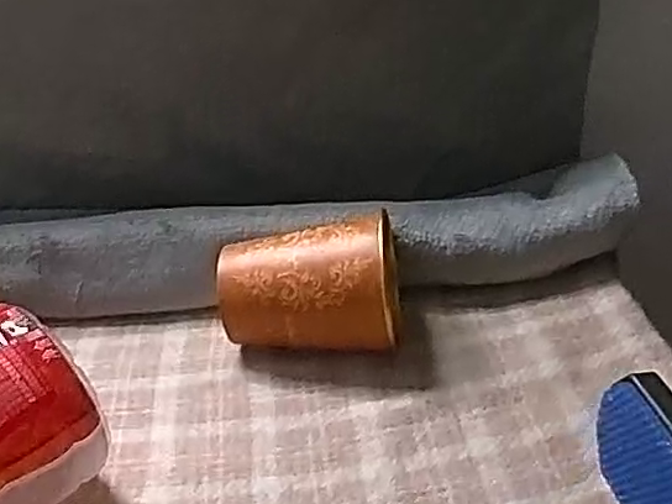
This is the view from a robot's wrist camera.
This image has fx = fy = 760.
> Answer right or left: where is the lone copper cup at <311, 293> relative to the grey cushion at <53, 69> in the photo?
Right
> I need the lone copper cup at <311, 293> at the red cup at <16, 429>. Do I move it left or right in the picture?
Left
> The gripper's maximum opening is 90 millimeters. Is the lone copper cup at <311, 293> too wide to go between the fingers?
Nope
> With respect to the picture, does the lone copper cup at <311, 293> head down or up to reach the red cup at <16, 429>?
Down
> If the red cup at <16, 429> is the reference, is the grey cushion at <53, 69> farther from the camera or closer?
Farther
